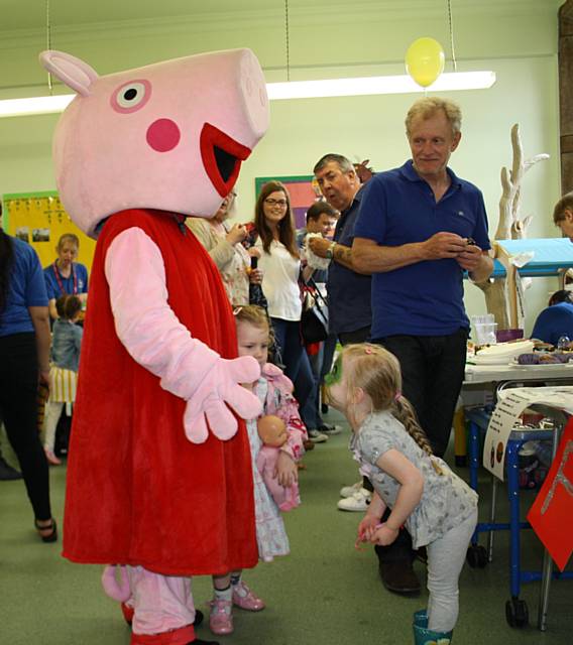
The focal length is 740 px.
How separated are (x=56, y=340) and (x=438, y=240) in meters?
2.99

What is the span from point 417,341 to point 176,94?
1.00 meters

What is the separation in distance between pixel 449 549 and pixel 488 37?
6410 mm

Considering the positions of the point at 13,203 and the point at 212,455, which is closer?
the point at 212,455

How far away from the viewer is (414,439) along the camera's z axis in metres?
1.63

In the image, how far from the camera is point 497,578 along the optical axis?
2.25m

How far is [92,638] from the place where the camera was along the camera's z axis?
6.51ft

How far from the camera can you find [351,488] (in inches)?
129

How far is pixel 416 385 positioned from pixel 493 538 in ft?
2.62

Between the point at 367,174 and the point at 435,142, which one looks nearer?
the point at 435,142

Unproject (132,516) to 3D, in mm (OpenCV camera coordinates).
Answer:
(-304, 384, 1469)

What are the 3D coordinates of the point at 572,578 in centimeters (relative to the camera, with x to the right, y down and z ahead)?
(83, 75, 216)

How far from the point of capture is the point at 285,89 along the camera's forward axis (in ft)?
17.8

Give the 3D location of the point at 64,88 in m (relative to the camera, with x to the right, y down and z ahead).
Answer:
(-2.18, -2.30, 7.28)

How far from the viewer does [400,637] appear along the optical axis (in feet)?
6.20

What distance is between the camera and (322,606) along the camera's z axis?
2.12m

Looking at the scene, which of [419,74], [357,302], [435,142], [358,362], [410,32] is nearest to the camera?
[358,362]

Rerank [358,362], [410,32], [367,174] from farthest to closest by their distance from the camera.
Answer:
[410,32] → [367,174] → [358,362]

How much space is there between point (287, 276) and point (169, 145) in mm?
2504

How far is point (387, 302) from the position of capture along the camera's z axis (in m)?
2.19

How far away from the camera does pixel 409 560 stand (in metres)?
2.23

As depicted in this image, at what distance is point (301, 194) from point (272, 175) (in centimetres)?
32

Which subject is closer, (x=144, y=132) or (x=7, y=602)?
(x=144, y=132)
